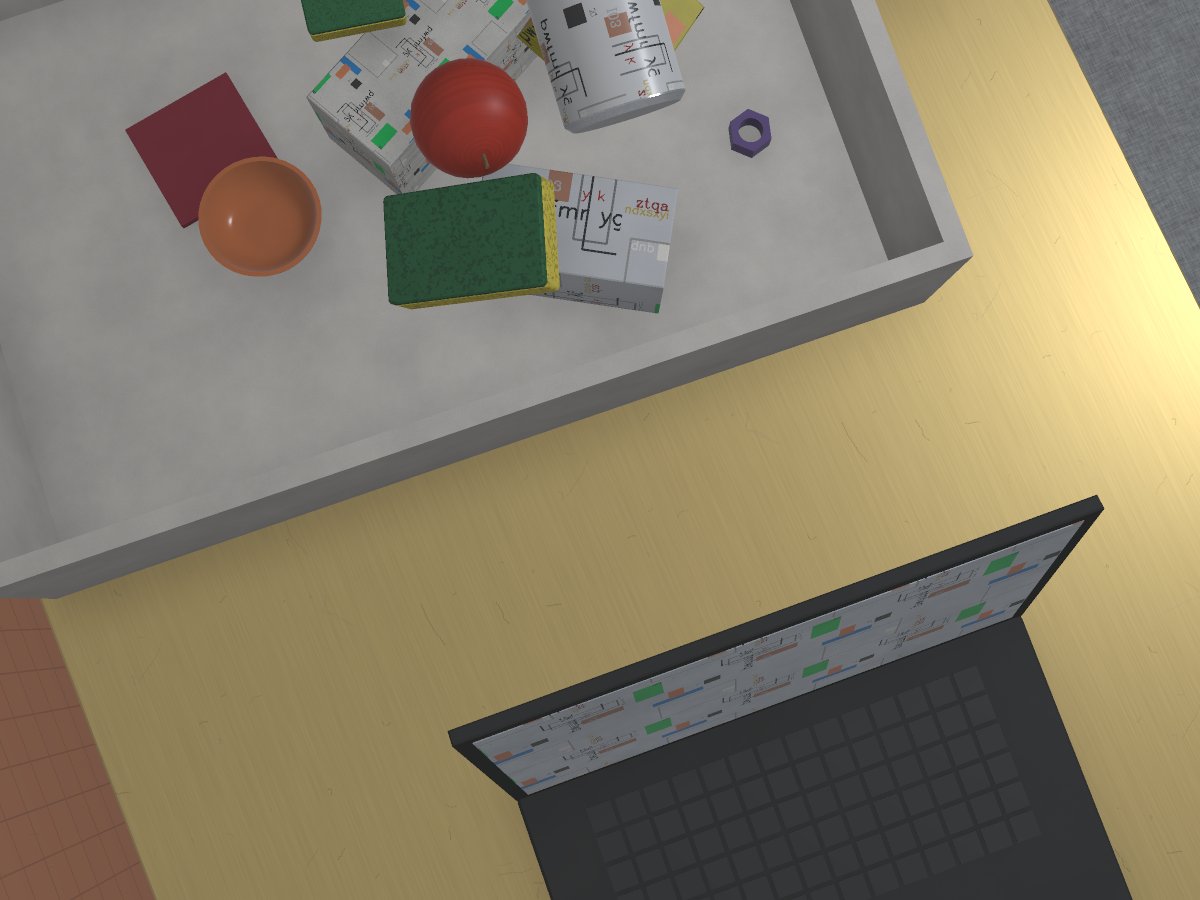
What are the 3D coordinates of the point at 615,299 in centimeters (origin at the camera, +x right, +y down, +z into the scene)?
(1.0, -9.7, 86.9)

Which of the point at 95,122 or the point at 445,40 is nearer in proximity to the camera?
the point at 445,40

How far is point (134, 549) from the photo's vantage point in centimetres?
78.5

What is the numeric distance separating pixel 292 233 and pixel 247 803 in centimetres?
37.1

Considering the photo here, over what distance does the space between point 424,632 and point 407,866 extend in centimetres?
14.7

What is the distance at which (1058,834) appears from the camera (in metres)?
0.844

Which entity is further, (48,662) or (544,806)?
(48,662)

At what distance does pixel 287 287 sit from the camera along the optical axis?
0.894 metres

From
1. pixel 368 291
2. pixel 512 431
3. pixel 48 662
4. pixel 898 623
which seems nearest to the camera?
pixel 898 623

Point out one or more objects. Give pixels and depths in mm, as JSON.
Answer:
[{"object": "nut", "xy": [751, 121], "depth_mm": 899}, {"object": "laptop", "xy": [823, 750], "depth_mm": 850}]

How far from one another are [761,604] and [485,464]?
201mm

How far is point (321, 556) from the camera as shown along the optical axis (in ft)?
2.875

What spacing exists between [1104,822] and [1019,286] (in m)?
0.350

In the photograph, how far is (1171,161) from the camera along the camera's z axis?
5.619 ft

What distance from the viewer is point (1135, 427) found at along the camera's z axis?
0.886m

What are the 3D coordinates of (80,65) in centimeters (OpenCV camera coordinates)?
(-35.1, -26.0, 91.2)

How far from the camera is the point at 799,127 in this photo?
0.906 meters

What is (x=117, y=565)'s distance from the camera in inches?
32.37
